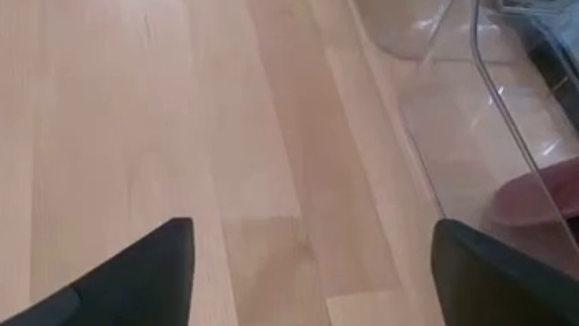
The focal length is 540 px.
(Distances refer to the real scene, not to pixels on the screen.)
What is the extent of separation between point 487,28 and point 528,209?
231mm

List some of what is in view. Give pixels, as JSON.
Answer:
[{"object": "clear stand", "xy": [466, 48]}]

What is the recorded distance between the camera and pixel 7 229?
252 millimetres

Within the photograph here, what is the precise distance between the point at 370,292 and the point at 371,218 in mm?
47

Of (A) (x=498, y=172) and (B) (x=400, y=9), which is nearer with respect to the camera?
(A) (x=498, y=172)

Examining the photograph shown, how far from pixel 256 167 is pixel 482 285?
23.5 centimetres

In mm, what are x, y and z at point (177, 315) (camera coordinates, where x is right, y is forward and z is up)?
(-19, 91, -26)

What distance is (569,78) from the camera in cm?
43.4

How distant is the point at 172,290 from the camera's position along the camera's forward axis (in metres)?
0.086

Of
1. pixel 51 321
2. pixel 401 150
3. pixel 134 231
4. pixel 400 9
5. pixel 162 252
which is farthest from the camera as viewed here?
pixel 400 9

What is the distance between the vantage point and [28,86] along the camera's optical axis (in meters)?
0.297

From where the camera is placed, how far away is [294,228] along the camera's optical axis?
0.303 metres

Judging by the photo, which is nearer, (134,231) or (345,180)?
(134,231)

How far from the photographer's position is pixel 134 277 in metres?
0.075

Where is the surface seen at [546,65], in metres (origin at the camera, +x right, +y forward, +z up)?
(0.210, 0.447, 0.080)

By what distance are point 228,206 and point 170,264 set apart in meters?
0.215

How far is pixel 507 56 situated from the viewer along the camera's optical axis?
45.0cm

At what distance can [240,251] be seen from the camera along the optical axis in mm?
285
